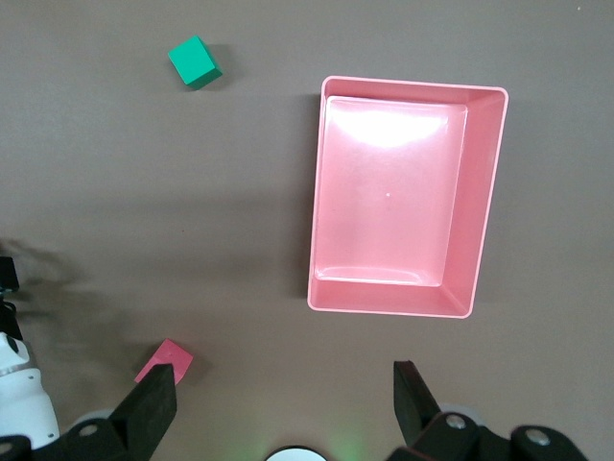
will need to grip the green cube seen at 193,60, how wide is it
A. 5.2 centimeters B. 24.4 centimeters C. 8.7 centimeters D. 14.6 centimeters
A
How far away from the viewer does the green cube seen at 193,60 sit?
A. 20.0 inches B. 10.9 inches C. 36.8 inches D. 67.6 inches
A
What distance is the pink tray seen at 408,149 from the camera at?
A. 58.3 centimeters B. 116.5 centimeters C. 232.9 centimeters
A
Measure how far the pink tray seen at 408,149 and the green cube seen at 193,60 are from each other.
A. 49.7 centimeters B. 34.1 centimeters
B
